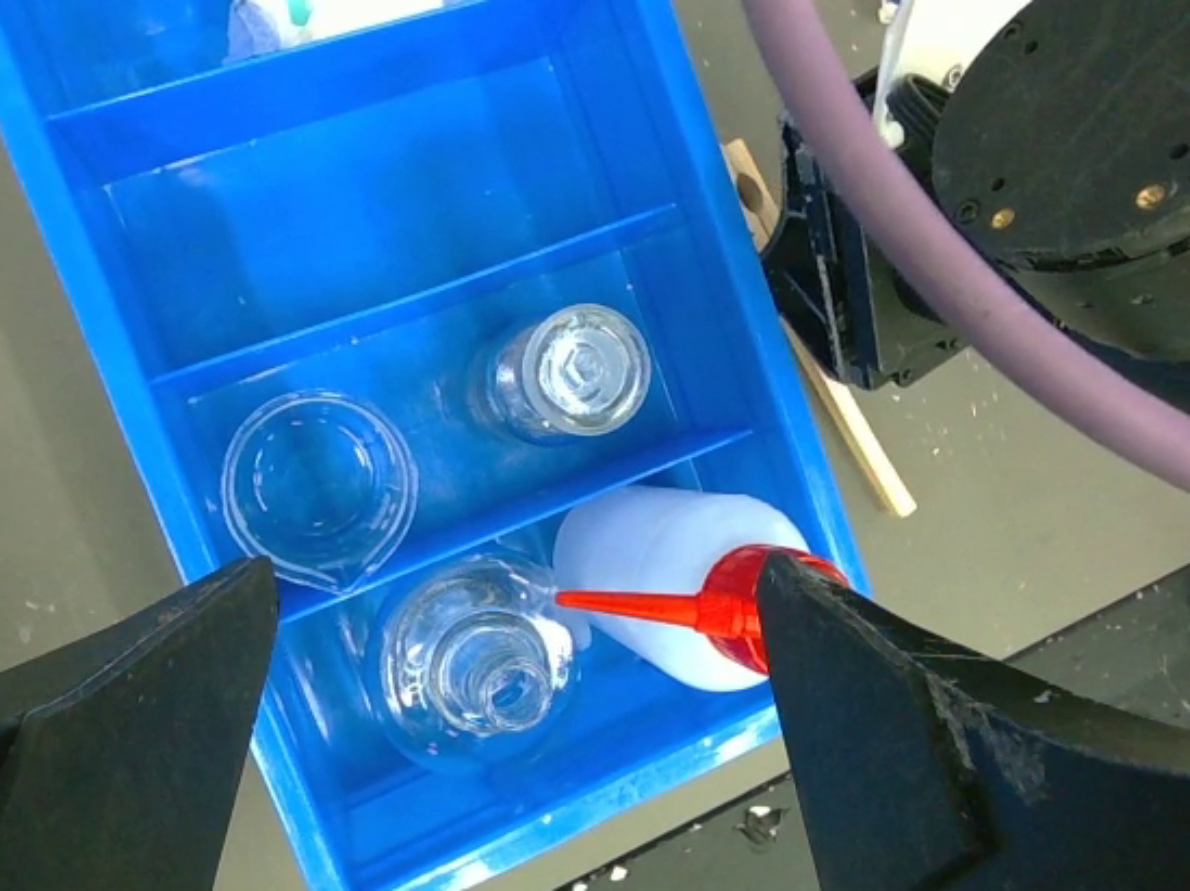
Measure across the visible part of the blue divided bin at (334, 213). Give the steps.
True size ≈ 19.4 cm
Opposite edges: (131, 446), (735, 199)
Size in the image = √((735 - 131)² + (446 - 199)²) = 653 px
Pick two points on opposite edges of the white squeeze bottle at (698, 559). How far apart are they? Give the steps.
True size ≈ 5.7 cm
Opposite edges: (638, 652), (740, 496)
Size in the image = √((740 - 638)² + (652 - 496)²) = 186 px
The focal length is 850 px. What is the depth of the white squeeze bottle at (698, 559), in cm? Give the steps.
Depth = focal length × true size / size in the image = 850 × 5.7 / 186 = 26.0 cm
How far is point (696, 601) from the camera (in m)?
0.203
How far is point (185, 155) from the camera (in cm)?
30.6
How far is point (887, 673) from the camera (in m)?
0.096
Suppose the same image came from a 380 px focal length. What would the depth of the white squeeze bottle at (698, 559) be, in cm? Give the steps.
Depth = focal length × true size / size in the image = 380 × 5.7 / 186 = 11.6 cm
